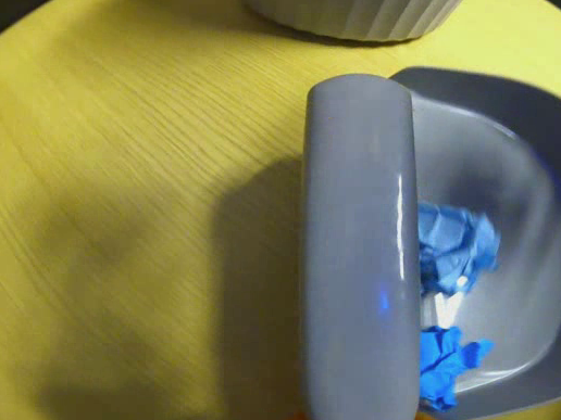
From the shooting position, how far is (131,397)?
14.2 cm

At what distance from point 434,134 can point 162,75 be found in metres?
0.178

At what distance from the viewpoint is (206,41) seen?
22.0cm

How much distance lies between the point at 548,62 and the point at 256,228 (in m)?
0.352

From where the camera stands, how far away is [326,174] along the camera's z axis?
0.360 feet

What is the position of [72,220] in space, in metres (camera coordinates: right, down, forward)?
(-0.118, 0.002, 0.170)

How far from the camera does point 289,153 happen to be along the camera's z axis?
0.620 ft

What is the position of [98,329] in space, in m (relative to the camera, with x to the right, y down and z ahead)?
(-0.098, 0.064, 0.153)

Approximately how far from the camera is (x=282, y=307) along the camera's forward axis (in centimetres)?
16.1

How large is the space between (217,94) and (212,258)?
11.2 centimetres

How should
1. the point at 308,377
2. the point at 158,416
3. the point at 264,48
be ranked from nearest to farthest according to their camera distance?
1. the point at 308,377
2. the point at 158,416
3. the point at 264,48

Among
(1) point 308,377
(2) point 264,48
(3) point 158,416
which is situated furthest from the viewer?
(2) point 264,48

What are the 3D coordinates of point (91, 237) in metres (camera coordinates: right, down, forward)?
(-0.103, 0.012, 0.169)

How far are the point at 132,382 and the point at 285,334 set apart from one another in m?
0.086

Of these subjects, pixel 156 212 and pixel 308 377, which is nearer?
pixel 308 377

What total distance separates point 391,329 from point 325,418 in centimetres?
3.7

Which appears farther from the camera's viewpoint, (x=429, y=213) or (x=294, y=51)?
(x=294, y=51)

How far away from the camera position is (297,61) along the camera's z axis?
0.216 metres

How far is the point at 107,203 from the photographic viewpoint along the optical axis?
0.575 feet

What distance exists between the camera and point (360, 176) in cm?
10.7

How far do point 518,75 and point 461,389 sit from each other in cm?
29.2

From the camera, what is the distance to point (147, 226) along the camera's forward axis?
0.172 meters

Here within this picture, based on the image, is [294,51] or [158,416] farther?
[294,51]
